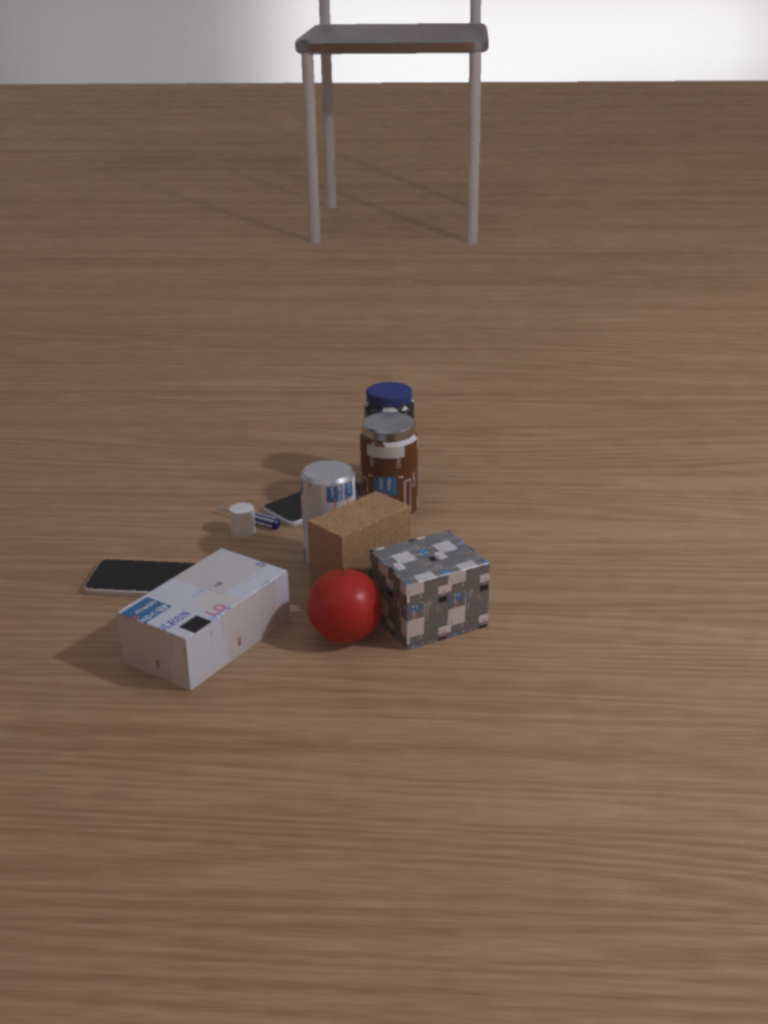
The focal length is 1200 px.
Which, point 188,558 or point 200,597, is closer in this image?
point 200,597

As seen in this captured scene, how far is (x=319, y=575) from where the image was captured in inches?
55.41

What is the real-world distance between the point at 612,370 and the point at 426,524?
66.9 centimetres

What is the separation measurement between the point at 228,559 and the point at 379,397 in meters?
0.360

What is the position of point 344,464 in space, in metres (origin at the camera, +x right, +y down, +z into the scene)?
(-0.048, -0.058, 1.466)

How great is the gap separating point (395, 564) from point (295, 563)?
214mm

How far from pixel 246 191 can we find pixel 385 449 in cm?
212.3

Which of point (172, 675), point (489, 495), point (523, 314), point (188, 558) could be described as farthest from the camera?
point (523, 314)

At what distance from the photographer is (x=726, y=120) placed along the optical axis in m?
4.454

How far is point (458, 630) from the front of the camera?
134.2cm

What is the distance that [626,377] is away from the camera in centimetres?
206.6

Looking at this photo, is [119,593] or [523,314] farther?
[523,314]

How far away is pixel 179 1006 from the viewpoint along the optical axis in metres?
0.896

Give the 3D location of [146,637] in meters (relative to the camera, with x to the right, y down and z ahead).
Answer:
(-0.249, 0.132, 1.264)

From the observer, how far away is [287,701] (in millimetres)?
1238

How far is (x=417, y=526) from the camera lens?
158.2 centimetres

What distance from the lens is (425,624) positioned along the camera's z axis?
131.6 cm
